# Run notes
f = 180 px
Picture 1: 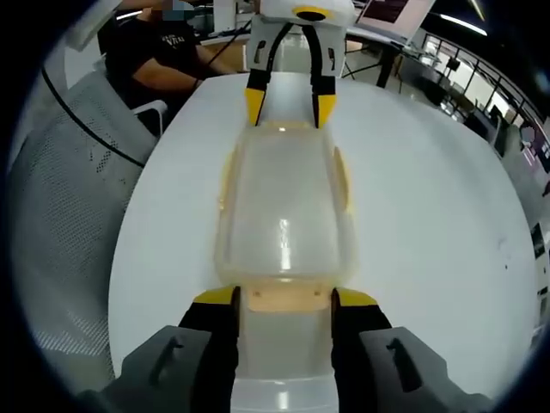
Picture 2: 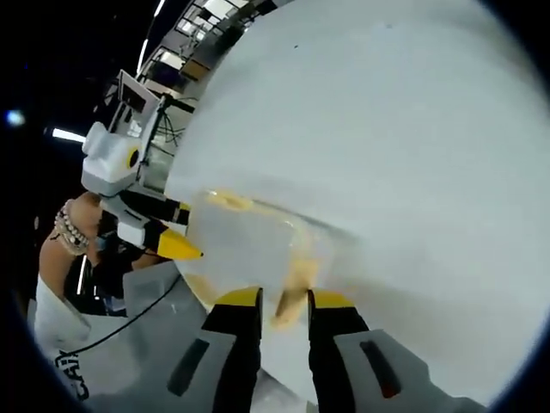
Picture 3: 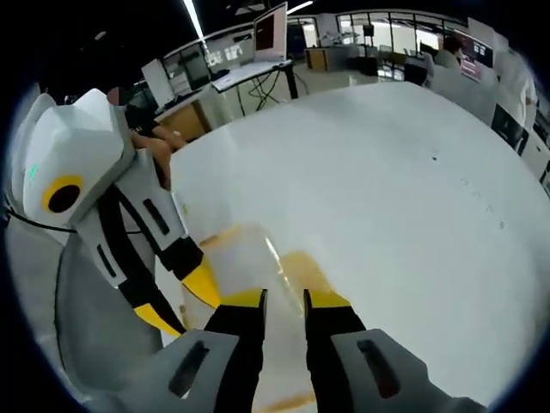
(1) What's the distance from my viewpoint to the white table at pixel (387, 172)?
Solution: 27.5 centimeters.
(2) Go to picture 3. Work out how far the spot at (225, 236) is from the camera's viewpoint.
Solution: 26.8 centimeters.
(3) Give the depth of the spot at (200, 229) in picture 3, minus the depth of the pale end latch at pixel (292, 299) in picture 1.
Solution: 17.0 centimeters.
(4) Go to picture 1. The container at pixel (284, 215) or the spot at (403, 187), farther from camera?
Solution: The spot at (403, 187).
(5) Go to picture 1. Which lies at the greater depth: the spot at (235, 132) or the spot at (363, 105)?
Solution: The spot at (363, 105).
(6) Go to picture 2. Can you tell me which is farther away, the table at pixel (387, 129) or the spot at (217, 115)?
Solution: The spot at (217, 115).
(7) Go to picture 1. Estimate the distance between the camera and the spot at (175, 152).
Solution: 19.1 centimeters.
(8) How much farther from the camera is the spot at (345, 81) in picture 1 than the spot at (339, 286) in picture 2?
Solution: 17.5 centimeters.
